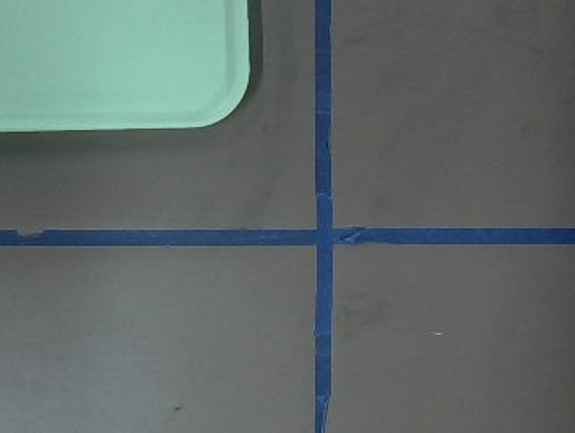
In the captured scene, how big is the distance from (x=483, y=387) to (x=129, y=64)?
0.981ft

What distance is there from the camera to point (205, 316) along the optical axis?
0.462 meters

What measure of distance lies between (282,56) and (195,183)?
0.307 feet

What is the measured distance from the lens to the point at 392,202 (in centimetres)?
45.8

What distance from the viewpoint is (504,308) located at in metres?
0.460

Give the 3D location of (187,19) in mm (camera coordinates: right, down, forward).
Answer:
(-59, -117, 451)

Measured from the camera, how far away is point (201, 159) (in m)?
0.457

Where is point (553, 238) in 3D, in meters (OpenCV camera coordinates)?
(0.168, 0.014, 0.458)

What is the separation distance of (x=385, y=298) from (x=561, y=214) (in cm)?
12.2

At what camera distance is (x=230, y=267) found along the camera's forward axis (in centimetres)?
46.0

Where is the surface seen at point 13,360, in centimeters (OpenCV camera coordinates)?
(-17.2, 9.1, 46.4)

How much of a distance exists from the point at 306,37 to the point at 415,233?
5.42 inches

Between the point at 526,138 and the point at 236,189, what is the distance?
182 mm

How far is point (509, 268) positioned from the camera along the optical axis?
45.9 centimetres

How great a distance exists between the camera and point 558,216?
0.457m

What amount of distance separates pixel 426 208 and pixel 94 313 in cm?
21.8

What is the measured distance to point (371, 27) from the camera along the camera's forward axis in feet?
1.485

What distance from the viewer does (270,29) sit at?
1.487 feet
